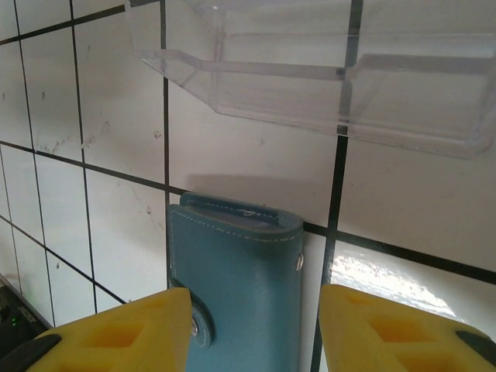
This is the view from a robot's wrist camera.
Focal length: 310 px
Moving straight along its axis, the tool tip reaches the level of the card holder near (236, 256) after 2.7 cm.
